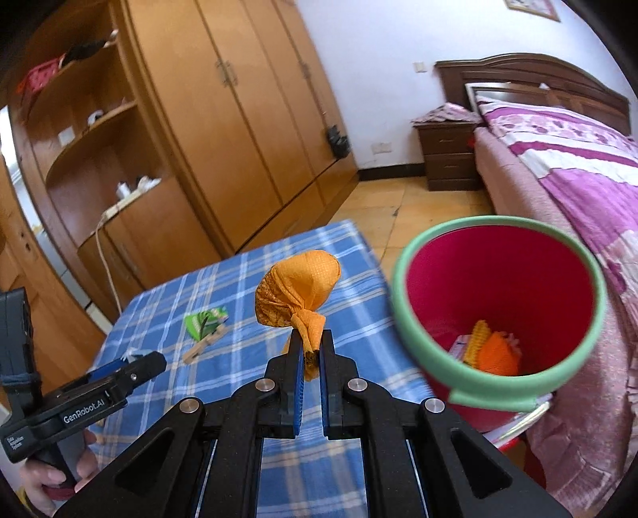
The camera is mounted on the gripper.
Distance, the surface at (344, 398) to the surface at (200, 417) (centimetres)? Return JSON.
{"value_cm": 4.8}

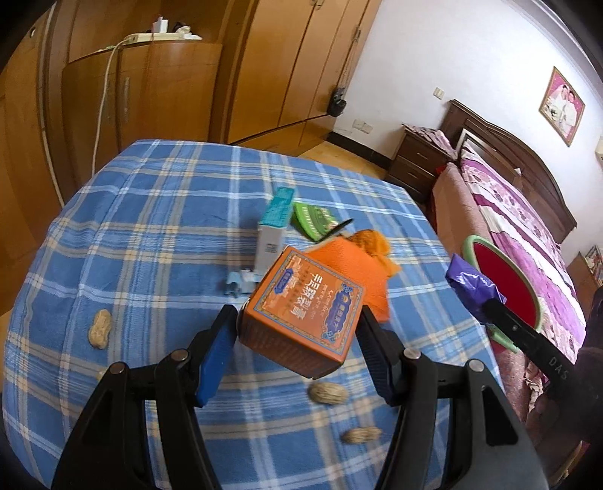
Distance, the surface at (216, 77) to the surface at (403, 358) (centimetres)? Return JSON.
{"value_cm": 88.9}

